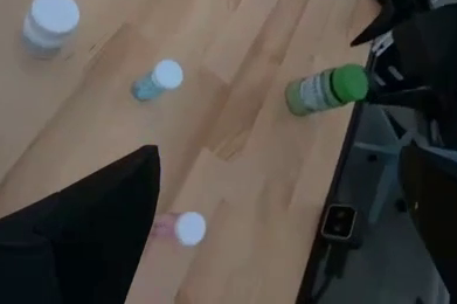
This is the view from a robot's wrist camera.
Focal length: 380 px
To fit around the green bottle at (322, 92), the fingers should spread 5 centimetres.
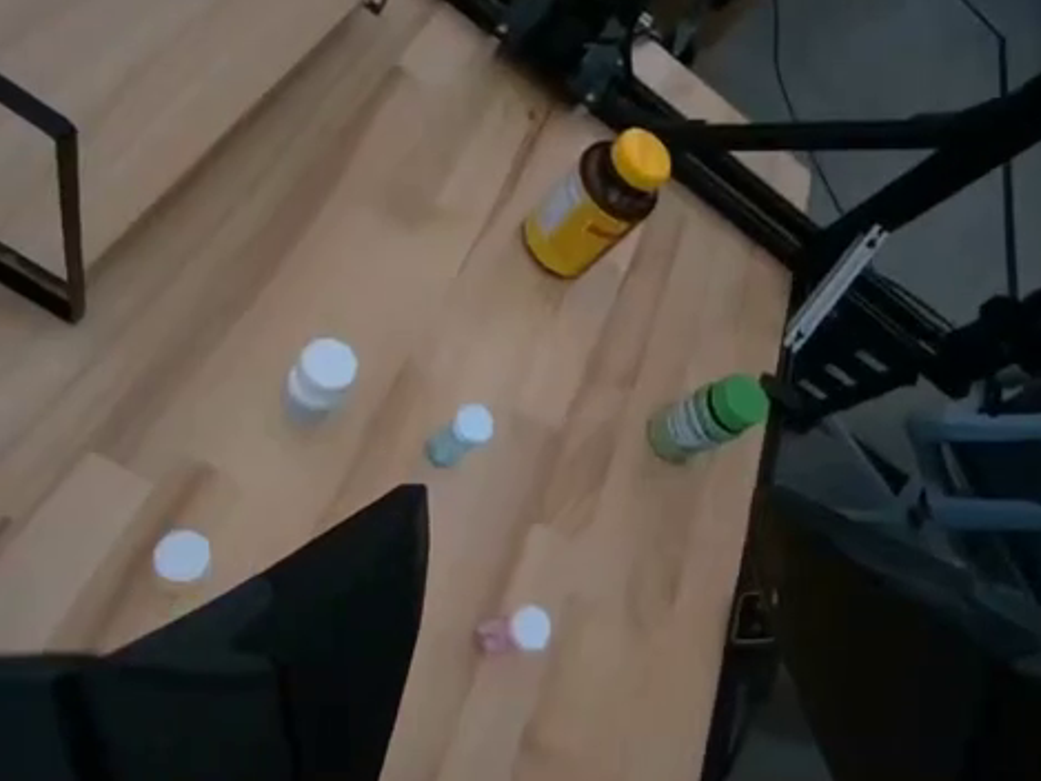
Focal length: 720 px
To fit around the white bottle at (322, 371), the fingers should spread 3 centimetres.
